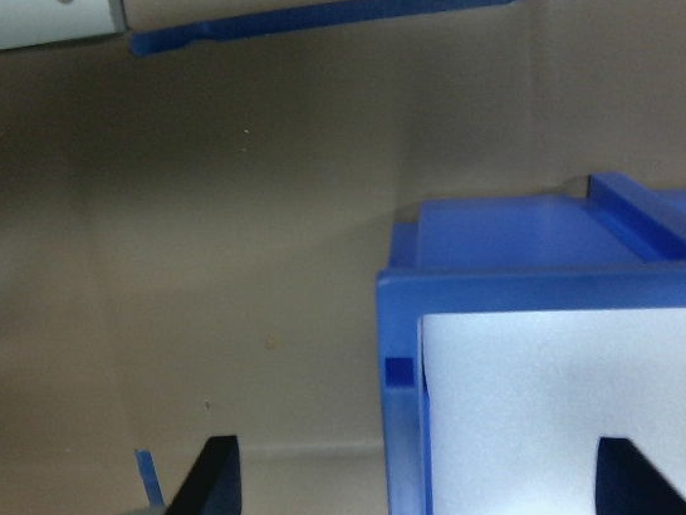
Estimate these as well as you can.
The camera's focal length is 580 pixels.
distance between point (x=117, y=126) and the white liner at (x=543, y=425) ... 265 mm
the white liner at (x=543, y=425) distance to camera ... 294 mm
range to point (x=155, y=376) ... 342 mm
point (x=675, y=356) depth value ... 274 mm
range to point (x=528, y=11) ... 259 mm
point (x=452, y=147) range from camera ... 282 mm
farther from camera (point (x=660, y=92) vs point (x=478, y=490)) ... point (x=478, y=490)
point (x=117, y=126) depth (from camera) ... 298 mm
